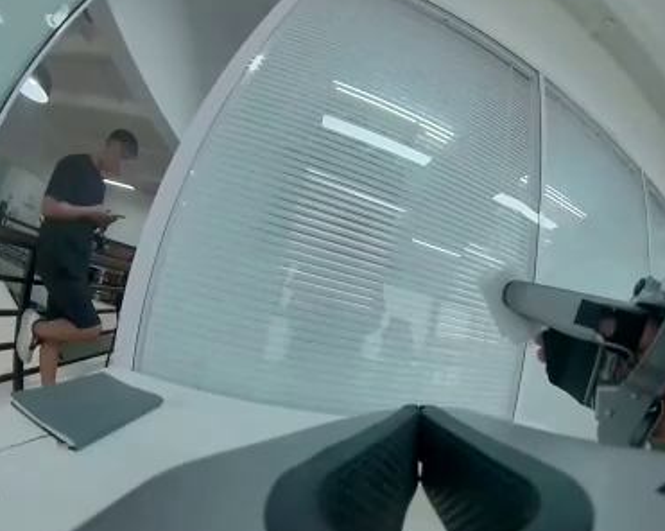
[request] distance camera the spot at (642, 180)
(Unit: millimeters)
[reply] 927 millimeters
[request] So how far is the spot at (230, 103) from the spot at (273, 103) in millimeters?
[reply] 117 millimeters
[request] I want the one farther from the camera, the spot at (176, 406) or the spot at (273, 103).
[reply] the spot at (273, 103)
